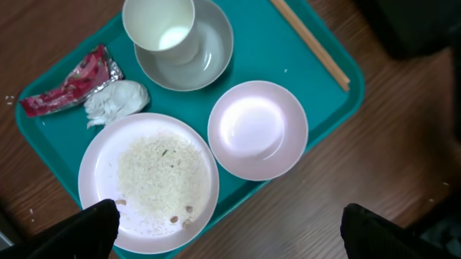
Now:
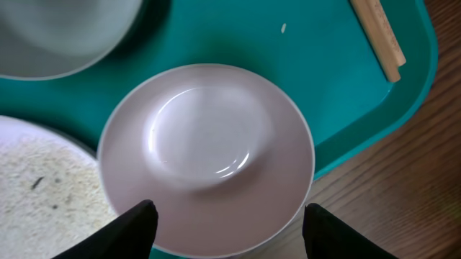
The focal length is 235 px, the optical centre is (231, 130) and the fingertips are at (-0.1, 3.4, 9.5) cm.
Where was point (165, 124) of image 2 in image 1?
[230, 121]
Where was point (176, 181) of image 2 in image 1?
[235, 152]
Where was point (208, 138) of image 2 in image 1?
[252, 128]
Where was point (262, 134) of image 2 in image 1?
[280, 123]
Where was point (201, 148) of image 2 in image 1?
[249, 134]
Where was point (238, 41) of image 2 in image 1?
[264, 77]
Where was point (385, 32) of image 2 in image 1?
[336, 68]
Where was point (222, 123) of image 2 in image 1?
[259, 120]
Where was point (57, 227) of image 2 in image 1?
[172, 178]
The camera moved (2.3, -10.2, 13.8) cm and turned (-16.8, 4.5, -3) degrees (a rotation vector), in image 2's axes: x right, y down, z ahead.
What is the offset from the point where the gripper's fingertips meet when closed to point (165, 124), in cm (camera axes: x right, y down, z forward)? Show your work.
Match in image 1: (230, 121)
Lens distortion: small
Without the rotation = (230, 121) rotated by (16.8, -4.5, 3) degrees = (213, 48)
Parallax in y = 48 - 124 = -76 px
Pixels from centre = 48 - 130 = -82 px
Depth = (focal length · move down - pixels from centre · move ahead) / parallax = (235 · (-10.2) - (-82) · 13.8) / (-76) = (-2397 - (-1131.6)) / (-76) = -1265.4 / (-76) = 16.7 cm
Right of the camera = (x - centre x) · depth / focal length = (165 - 231) · 16.7 / 235 = -4.7 cm
Down from the camera = (y - centre y) · depth / focal length = (124 - 130) · 16.7 / 235 = -0.4 cm
From the fingertips = (right, down, depth) - fingertips = (-4.7, -0.4, 16.7) - (-0.1, 3.4, 9.5) = (-4.6, -3.8, 7.2) cm
Would closing now pinch that exact spot? no
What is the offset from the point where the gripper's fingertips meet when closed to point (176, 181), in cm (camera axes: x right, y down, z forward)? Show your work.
Match in image 1: (235, 152)
Lens distortion: small
Without the rotation = (235, 152) rotated by (16.8, -4.5, 3) degrees = (217, 82)
Parallax in y = 82 - 181 = -99 px
Pixels from centre = 82 - 130 = -48 px
Depth = (focal length · move down - pixels from centre · move ahead) / parallax = (235 · (-10.2) - (-48) · 13.8) / (-99) = (-2397 - (-662.4)) / (-99) = -1734.6 / (-99) = 17.5 cm
Right of the camera = (x - centre x) · depth / focal length = (176 - 231) · 17.5 / 235 = -4.1 cm
Down from the camera = (y - centre y) · depth / focal length = (181 - 130) · 17.5 / 235 = 3.8 cm
From the fingertips = (right, down, depth) - fingertips = (-4.1, 3.8, 17.5) - (-0.1, 3.4, 9.5) = (-4.0, 0.4, 8.0) cm
Would closing now pinch that exact spot? no
